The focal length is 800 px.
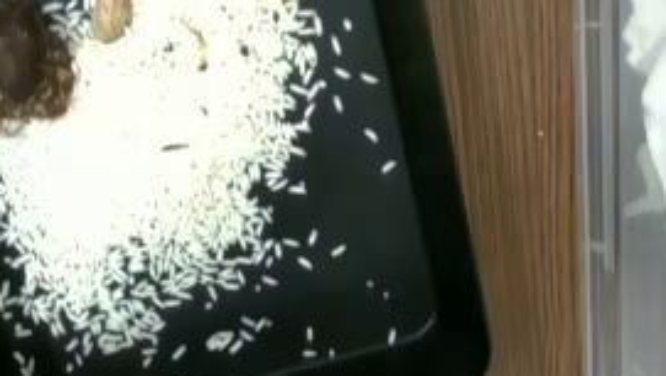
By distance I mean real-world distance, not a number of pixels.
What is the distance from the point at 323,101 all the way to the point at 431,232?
0.065 metres

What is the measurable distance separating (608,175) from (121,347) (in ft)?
0.653

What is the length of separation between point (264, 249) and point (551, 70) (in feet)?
0.409

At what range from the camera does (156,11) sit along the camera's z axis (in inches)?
10.92

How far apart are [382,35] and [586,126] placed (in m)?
0.085

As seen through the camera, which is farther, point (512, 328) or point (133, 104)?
point (512, 328)

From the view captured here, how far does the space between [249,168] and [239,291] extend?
0.160 ft

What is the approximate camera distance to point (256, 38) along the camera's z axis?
0.283 metres

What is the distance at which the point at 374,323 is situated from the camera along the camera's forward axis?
0.315 m

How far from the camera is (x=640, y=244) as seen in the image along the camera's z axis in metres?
0.301

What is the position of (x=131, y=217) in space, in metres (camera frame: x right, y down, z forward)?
(-0.075, 0.011, 0.295)

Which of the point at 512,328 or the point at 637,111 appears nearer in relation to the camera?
the point at 637,111

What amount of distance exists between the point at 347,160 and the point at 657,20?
0.116 metres

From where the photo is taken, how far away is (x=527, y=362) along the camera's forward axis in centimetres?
32.9

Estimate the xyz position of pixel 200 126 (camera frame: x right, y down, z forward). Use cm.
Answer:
(-4.8, -2.2, 28.9)

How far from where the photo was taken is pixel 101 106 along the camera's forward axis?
284 mm

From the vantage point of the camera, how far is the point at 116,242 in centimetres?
29.7

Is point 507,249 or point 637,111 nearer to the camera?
point 637,111

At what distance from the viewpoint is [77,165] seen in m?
0.289

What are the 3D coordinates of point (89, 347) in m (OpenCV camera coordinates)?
(-0.096, 0.063, 0.307)

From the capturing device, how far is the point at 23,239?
294 millimetres
